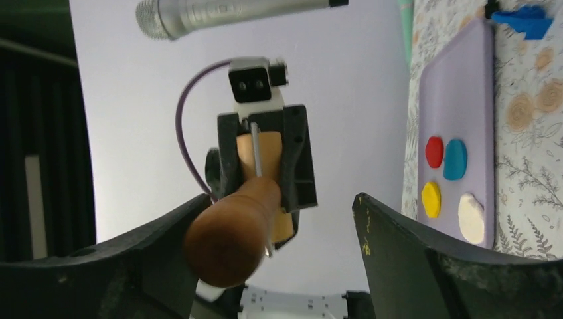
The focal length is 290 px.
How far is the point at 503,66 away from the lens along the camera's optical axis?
32.7 cm

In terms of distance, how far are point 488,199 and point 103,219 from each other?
1011mm

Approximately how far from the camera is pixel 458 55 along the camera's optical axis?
0.419 meters

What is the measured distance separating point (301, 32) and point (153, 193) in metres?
0.641

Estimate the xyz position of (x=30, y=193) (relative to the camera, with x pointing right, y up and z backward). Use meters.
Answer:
(-1.552, -0.185, -1.738)

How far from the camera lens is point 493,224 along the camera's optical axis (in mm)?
330

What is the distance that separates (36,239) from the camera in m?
1.715

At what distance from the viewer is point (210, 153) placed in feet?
1.289

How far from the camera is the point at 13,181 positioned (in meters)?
1.678

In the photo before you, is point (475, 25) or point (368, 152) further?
point (368, 152)

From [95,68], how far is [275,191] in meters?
0.904

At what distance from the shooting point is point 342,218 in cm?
82.3

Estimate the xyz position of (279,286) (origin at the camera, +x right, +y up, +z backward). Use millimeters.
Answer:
(-15, -375, -871)

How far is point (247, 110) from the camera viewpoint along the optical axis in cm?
31.4

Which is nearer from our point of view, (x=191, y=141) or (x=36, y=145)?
(x=191, y=141)

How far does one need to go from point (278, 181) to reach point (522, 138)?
0.259 meters

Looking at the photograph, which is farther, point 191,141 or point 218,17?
point 191,141

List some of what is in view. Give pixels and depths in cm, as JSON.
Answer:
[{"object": "slim handle", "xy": [229, 229], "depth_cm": 9.8}, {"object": "purple tray", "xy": [458, 100], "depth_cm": 41.9}]
